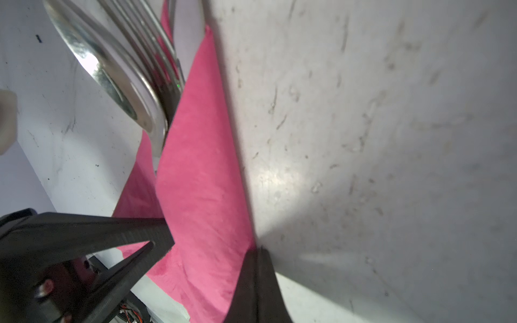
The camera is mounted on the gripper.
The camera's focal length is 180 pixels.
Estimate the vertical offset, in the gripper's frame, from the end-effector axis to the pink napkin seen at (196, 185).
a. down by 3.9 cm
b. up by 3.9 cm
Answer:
b. up by 3.9 cm
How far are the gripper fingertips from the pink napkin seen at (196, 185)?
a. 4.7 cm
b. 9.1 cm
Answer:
a. 4.7 cm
